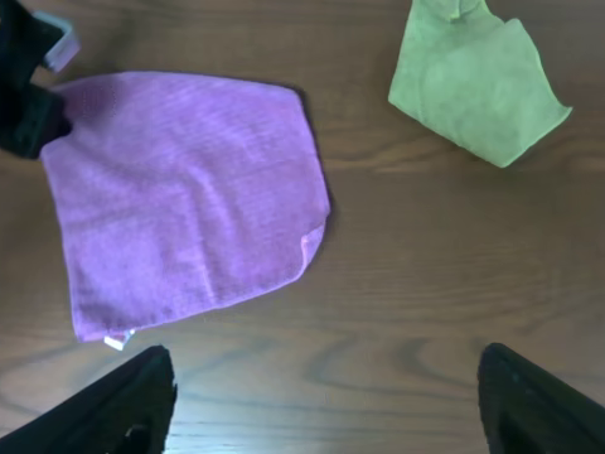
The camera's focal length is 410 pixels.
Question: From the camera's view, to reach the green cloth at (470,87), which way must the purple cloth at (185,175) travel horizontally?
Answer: right

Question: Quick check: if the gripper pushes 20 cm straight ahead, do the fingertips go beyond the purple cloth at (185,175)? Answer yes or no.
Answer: no

